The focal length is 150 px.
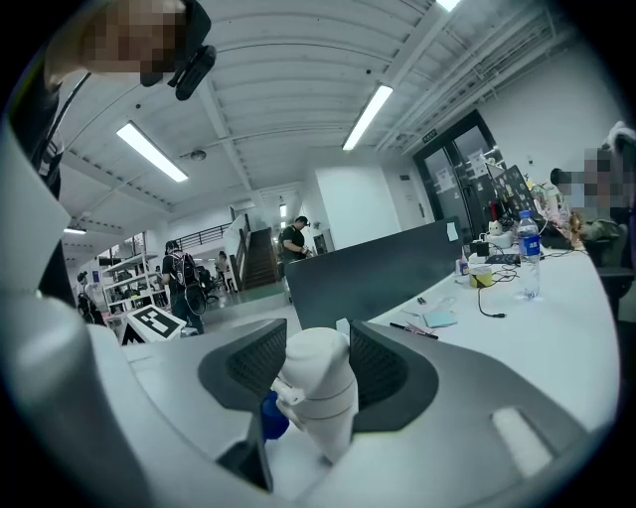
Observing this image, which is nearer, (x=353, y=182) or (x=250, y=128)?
(x=250, y=128)

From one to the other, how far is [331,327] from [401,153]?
404.7 centimetres

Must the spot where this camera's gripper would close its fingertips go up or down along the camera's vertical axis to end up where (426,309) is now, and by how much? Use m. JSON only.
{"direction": "down", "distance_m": 0.142}

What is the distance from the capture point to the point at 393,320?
0.407m

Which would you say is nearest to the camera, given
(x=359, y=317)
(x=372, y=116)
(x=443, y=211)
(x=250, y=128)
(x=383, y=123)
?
(x=359, y=317)

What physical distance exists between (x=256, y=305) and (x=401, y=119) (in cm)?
455.4

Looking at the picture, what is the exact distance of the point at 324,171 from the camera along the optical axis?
252.9 cm

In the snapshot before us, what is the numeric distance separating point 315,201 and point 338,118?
60.06 inches

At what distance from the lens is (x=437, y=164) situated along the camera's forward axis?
260.1 cm

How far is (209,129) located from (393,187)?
3350 millimetres

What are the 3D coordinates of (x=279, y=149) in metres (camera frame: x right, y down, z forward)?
(-0.690, -1.758, 2.351)

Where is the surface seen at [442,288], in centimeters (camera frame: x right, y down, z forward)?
(48.3, 15.7, 47.7)

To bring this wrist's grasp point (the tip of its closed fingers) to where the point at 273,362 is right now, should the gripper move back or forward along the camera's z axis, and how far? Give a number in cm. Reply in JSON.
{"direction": "back", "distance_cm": 1.8}

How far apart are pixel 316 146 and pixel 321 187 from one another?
87.7 centimetres

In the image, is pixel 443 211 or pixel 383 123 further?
pixel 443 211

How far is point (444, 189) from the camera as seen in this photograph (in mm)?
2647

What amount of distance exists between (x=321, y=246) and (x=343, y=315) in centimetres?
249.0

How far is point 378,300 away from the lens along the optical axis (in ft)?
1.458

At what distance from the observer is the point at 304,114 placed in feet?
5.642

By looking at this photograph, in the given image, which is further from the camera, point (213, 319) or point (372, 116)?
point (213, 319)

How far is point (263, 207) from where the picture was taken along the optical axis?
4.075 metres

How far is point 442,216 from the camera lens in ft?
9.344

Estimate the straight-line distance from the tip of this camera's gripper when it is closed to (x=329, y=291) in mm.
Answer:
309

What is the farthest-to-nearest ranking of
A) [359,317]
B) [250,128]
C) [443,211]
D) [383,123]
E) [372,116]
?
[443,211] → [383,123] → [250,128] → [372,116] → [359,317]

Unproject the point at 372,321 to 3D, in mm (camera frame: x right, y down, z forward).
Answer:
(170, 235, 434)

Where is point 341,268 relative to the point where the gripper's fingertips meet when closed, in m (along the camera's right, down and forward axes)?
(0.071, 0.004, 0.310)

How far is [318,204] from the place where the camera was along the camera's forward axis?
2778 mm
